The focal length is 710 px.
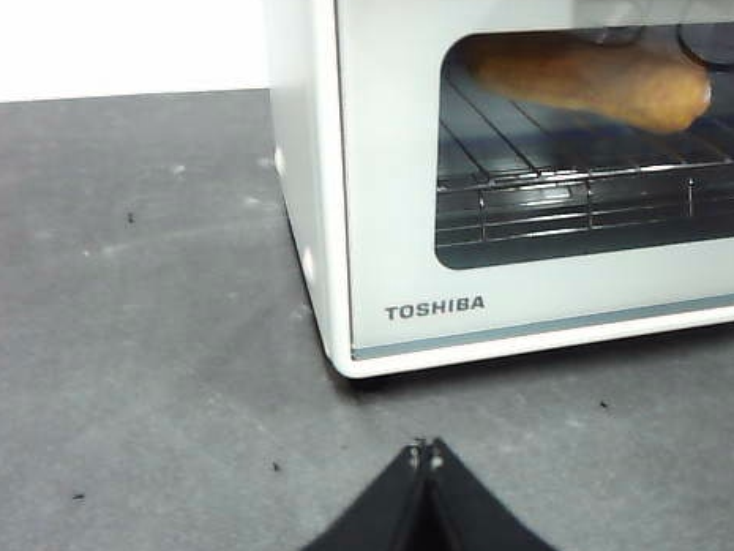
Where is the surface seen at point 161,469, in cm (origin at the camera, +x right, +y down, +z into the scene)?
(-8.1, 7.7, 28.7)

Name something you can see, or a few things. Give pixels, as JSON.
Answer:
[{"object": "corn", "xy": [595, 79]}]

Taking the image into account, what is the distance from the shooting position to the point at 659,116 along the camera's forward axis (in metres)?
0.311

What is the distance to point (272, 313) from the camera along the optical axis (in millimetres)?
381

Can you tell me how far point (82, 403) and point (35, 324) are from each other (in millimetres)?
77

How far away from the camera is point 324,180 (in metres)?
0.251

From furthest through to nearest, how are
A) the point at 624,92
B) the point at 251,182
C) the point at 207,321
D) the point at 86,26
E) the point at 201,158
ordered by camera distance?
the point at 86,26, the point at 201,158, the point at 251,182, the point at 207,321, the point at 624,92

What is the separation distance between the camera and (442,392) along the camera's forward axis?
32.2 centimetres

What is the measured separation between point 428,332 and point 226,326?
12.6 cm

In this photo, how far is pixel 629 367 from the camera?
33.3 centimetres

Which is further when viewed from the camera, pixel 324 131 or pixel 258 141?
pixel 258 141

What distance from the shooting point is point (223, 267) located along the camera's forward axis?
1.394 feet

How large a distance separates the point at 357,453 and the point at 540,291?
10.1 cm

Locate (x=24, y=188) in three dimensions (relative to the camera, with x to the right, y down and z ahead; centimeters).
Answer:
(-23.8, -6.0, 52.9)

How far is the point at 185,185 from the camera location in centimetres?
53.0

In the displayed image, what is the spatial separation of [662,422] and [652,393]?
19 mm

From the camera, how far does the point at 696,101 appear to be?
0.301 m

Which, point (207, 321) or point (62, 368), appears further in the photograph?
point (207, 321)
